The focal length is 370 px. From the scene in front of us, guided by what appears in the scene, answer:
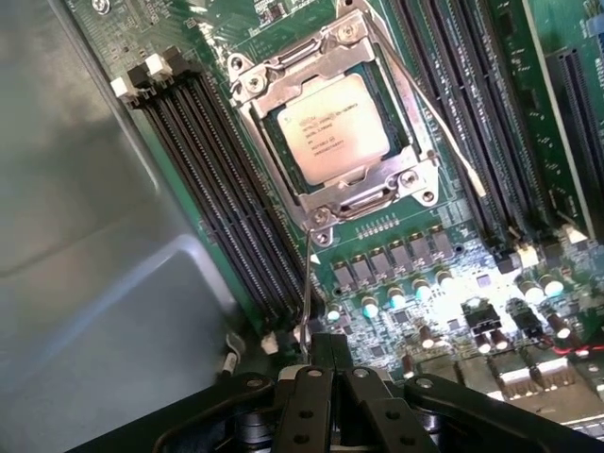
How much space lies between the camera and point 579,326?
19.0 centimetres

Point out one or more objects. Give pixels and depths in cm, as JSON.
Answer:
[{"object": "cpu", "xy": [332, 128], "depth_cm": 16.9}, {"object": "motherboard", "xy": [424, 260], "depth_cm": 19.0}]

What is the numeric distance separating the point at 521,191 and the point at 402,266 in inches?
2.57

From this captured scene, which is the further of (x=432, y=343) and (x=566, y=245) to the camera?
(x=432, y=343)

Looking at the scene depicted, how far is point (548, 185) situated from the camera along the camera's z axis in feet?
0.536

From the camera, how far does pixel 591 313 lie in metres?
0.187

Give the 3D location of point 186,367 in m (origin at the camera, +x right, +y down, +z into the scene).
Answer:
(-0.051, 0.061, 0.165)

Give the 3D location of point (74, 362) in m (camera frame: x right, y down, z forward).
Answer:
(-0.070, 0.041, 0.114)

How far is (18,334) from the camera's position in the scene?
10.2cm

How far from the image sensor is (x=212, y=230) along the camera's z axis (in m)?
0.200

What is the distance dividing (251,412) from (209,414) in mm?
12

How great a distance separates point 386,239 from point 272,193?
0.063 metres

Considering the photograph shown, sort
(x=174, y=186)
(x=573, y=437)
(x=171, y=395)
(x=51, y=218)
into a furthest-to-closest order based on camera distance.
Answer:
1. (x=174, y=186)
2. (x=171, y=395)
3. (x=51, y=218)
4. (x=573, y=437)

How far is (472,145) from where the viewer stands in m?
0.168

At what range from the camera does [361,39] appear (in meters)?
0.156

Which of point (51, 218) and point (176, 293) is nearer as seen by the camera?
point (51, 218)

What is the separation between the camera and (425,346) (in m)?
0.201
